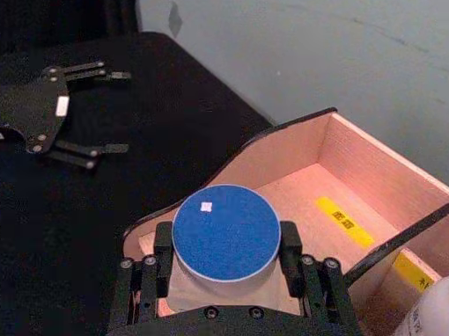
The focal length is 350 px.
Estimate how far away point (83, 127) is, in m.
0.49
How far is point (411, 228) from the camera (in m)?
0.20
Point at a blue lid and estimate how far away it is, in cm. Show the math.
Location: (225, 232)
Endpoints: (172, 233), (280, 233)
Size in the image = 280 - 172 = 108 px
Actual size ≈ 4.6 cm
Distance = focal length * actual size / size in the image = 350 * 4.6 / 108 = 14.9 cm
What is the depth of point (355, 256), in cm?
23.6
